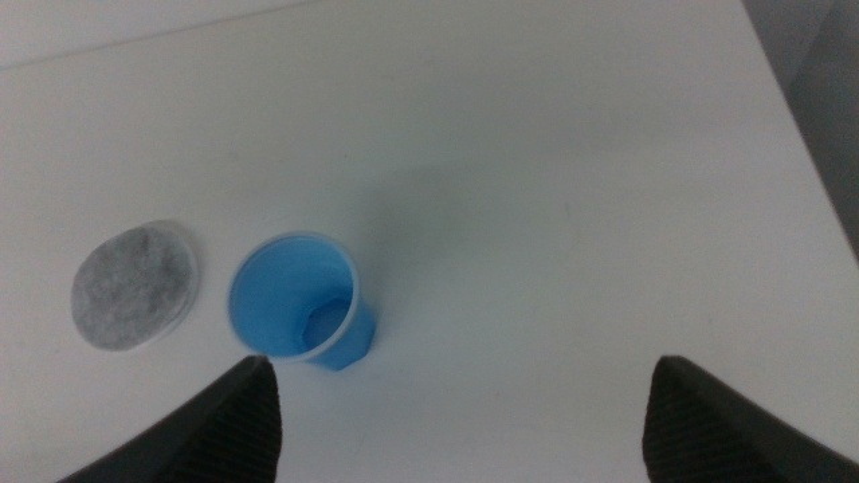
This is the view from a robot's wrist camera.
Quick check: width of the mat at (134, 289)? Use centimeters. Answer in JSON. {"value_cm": 9.1}
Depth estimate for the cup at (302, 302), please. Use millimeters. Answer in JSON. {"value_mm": 365}
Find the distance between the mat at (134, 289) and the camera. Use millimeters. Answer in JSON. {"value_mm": 414}
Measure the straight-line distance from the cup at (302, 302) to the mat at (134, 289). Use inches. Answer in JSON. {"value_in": 5.2}
